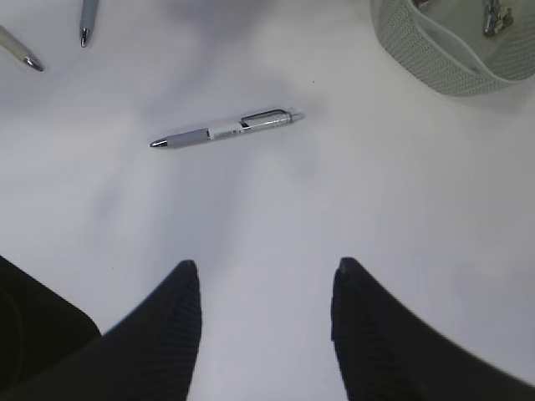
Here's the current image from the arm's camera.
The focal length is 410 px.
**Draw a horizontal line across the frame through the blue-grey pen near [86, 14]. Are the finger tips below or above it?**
Below.

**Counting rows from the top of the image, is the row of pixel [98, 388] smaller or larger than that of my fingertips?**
Larger.

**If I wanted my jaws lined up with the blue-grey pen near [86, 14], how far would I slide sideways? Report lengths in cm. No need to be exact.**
16 left

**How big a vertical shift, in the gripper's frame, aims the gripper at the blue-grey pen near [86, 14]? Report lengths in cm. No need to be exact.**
6 up

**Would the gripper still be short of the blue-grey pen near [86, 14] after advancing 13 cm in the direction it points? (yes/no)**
Yes.

